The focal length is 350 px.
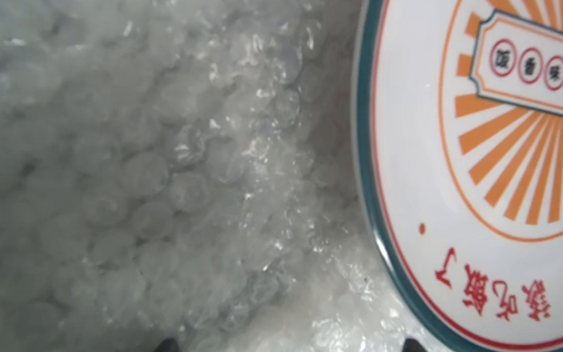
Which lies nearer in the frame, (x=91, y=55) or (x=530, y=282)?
(x=91, y=55)

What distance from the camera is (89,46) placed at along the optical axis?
6.9cm

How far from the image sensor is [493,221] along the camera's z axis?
0.121 metres

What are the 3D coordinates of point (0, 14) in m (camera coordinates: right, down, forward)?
(-0.051, -0.027, 0.061)

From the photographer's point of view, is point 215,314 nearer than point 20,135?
No

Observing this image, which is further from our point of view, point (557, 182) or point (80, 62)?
point (557, 182)

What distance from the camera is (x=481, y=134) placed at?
0.111 metres

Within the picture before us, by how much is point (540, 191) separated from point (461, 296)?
5.1cm

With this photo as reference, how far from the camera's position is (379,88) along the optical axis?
0.086m

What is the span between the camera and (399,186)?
0.094 metres

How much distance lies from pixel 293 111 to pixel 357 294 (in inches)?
2.42

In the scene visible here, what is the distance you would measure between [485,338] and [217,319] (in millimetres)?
86

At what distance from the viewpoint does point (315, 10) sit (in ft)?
0.294

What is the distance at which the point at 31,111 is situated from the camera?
6.7 cm

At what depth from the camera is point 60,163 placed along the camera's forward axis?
0.070 m

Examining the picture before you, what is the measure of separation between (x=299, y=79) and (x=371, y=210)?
0.036m

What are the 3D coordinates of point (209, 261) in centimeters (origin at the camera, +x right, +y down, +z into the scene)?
(-1.8, 2.0, 8.9)

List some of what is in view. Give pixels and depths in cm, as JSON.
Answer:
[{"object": "plate", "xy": [541, 96], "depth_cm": 12.0}]
